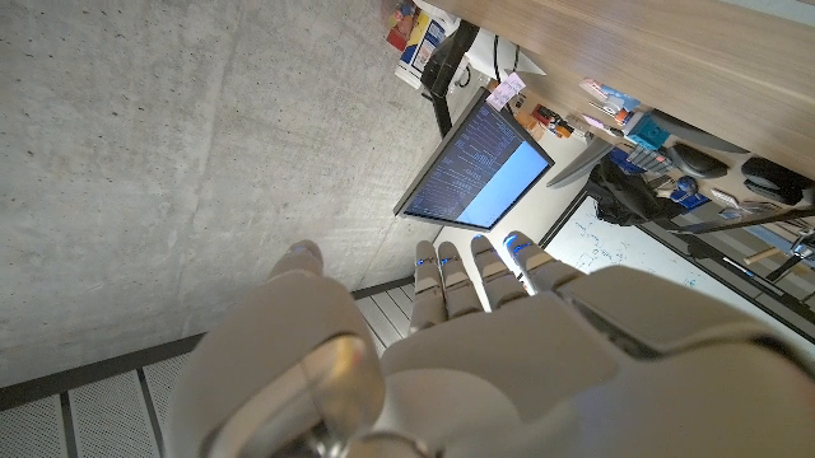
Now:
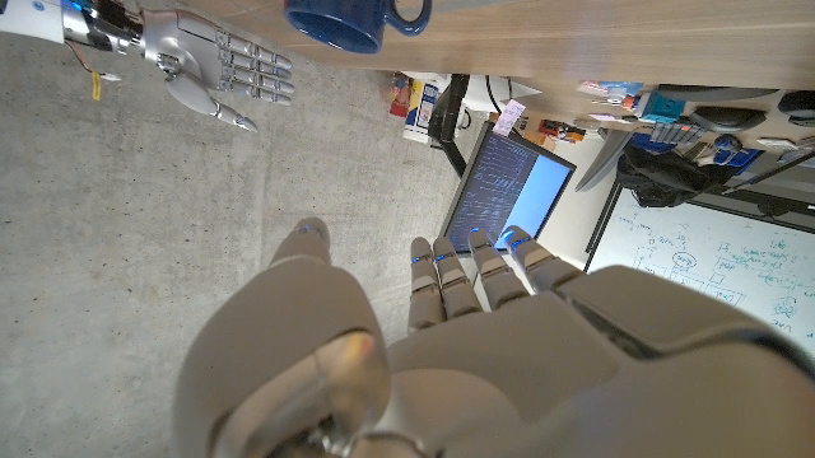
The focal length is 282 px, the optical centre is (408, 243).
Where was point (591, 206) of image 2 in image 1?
[555, 204]
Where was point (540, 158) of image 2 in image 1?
[524, 144]
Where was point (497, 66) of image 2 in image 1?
[509, 29]
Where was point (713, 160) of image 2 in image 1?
[670, 195]
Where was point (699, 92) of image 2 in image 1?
[684, 129]
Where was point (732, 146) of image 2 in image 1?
[690, 189]
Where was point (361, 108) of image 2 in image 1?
[354, 23]
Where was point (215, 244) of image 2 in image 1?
[152, 129]
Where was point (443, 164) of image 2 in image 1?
[430, 118]
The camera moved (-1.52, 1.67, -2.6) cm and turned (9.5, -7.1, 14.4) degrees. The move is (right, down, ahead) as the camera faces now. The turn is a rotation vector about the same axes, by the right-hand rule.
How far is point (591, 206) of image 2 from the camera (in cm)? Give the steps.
In image 1: (555, 204)
Lens distortion: small
Without the rotation = (555, 204) rotated by (-9.5, 7.1, -14.4) degrees = (589, 208)
Shift in x = 589 - 591 = -2 px, too small to triangulate
Estimated depth ≈ 185.2 cm
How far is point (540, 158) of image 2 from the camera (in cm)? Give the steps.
In image 1: (524, 144)
Lens distortion: small, but non-square pixels can throw off triangulation
Estimated depth ≈ 91.6 cm
